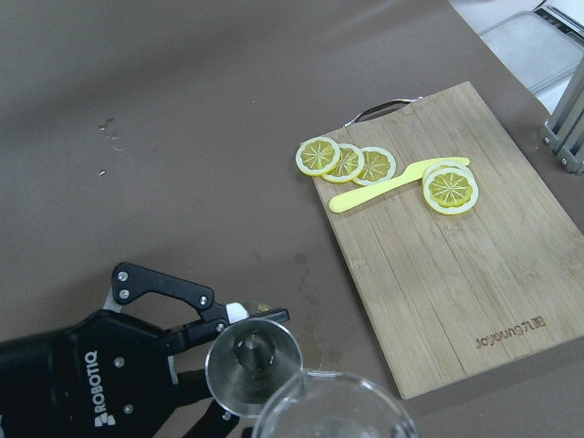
<question>How far back from the lens is point <178, 33>? Measure in cm. Tell me briefly.</question>
<answer>73.5 centimetres, roughly.</answer>
<question>What is the depth value of point <172, 74>? Measure in cm. Answer in a sentence.</question>
<answer>It's about 68.9 centimetres away.</answer>
<question>Where along the depth axis is point <331, 141>, counting from the camera? Measure in cm. Tell me briefly.</question>
<answer>Maybe 53.6 centimetres.</answer>
<question>distance from camera to point <472, 410>? Measure in cm. Tell me briefly.</question>
<answer>About 39.8 centimetres from the camera.</answer>
<question>How much distance separates the camera from point <79, 63>? Measure in cm. Tell me briefly.</question>
<answer>Somewhere near 74.5 centimetres.</answer>
